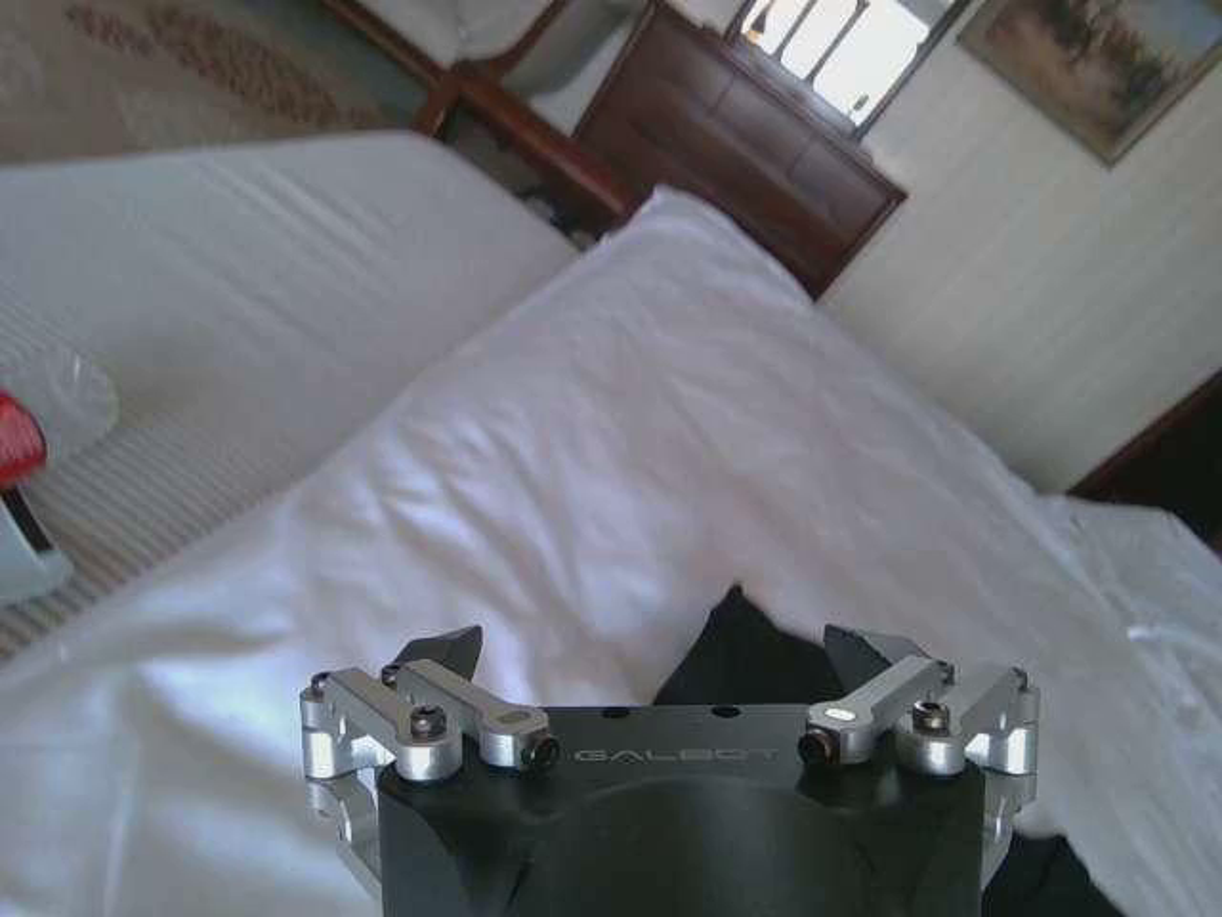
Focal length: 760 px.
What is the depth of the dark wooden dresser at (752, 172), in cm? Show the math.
Real size ≈ 110.4 cm
Endpoints: (618, 61), (852, 255)
Size in pixels = sqrt((852 - 618)^2 + (255 - 61)^2) = 304 px
Depth = focal length * real size / size in pixels = 760 * 110.4 / 304 = 276.0 cm
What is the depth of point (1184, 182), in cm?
286.6
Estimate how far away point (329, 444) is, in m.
0.67
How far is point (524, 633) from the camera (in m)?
0.40
